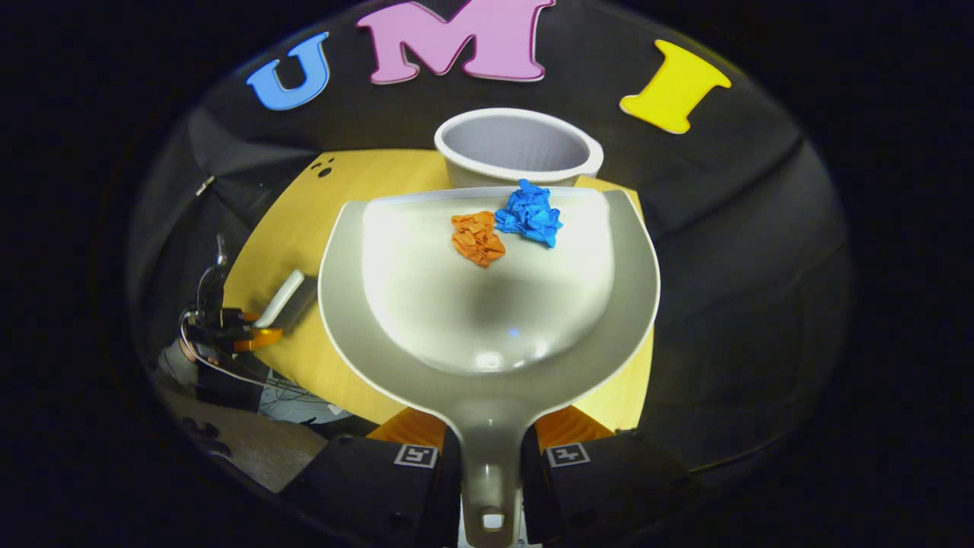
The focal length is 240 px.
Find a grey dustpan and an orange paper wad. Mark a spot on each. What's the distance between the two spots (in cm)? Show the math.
Grey dustpan: pixel (488, 304), depth ≈ 15.6 cm
Orange paper wad: pixel (477, 237), depth ≈ 16.7 cm
Gap across the image ≈ 5.2 cm
Depth gap = 16.7 - 15.6 = 1.1 cm
Total distance = √(gap across the image² + depth gap²) = √(5.2² + 1.1²) = 5.3 cm
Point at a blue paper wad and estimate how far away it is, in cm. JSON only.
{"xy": [529, 213], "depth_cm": 16.1}
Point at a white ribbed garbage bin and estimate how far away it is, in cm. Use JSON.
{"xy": [517, 144], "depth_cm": 40.5}
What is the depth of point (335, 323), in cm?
11.2
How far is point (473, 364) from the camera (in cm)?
14.1
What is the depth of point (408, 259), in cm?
16.9
